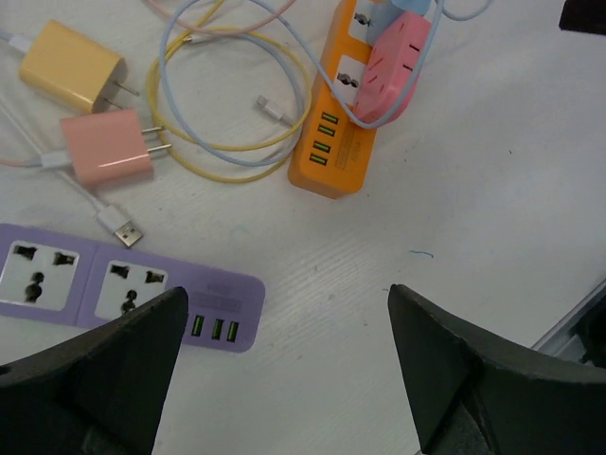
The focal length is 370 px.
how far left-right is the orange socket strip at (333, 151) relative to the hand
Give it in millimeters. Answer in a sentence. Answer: Lining my fingers up with the orange socket strip at (333, 151) takes a sideways move of 26 millimeters to the right.
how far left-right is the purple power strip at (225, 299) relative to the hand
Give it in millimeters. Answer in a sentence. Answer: Lining my fingers up with the purple power strip at (225, 299) takes a sideways move of 43 millimeters to the left.
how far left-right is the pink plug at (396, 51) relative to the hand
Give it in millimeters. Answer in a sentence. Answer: Lining my fingers up with the pink plug at (396, 51) takes a sideways move of 60 millimeters to the right.
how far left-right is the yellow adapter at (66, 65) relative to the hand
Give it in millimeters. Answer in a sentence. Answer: Lining my fingers up with the yellow adapter at (66, 65) takes a sideways move of 133 millimeters to the left.
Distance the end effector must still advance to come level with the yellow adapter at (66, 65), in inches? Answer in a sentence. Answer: Along where the gripper points, the separation between its tips and the yellow adapter at (66, 65) is 5.3 inches.
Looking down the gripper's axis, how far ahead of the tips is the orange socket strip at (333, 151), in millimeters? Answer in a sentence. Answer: The fingertips would come level with the orange socket strip at (333, 151) after a forward move of 131 millimeters.
